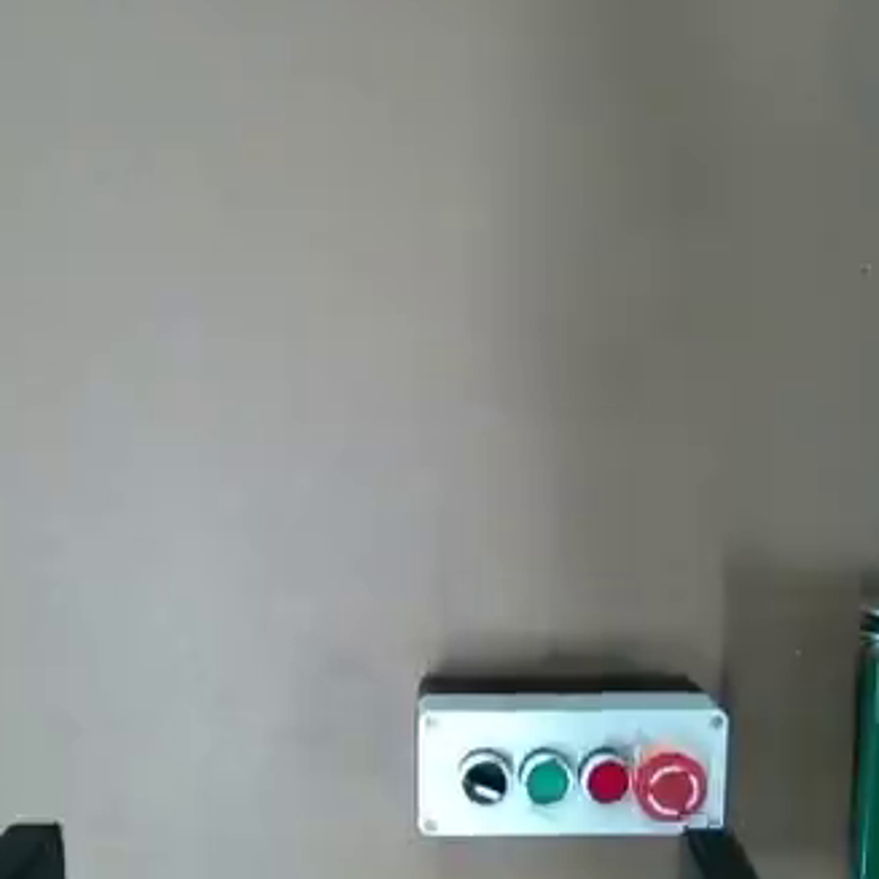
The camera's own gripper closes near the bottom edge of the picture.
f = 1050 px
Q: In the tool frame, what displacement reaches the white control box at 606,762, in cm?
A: right by 9.4 centimetres, down by 13.8 centimetres, forward by 39.5 centimetres
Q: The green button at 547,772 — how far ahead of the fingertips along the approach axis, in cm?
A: roughly 39.4 centimetres
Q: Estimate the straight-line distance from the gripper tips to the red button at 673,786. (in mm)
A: roughly 435 millimetres
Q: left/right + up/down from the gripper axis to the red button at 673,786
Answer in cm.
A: right by 12.9 centimetres, down by 14.9 centimetres
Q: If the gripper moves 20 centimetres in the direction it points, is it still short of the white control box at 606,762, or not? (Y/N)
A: Y
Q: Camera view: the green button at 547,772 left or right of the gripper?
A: right
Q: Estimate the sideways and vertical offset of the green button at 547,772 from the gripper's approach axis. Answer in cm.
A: right by 6.2 centimetres, down by 14.4 centimetres
